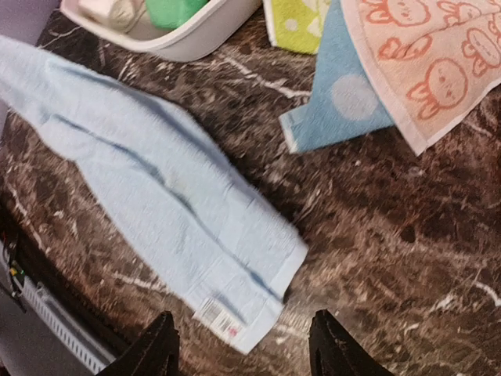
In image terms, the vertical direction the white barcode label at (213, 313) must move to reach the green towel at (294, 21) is up.
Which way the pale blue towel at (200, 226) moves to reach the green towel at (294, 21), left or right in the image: right.
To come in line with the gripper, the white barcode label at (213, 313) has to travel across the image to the right.
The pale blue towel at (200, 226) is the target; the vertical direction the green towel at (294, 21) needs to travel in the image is down.
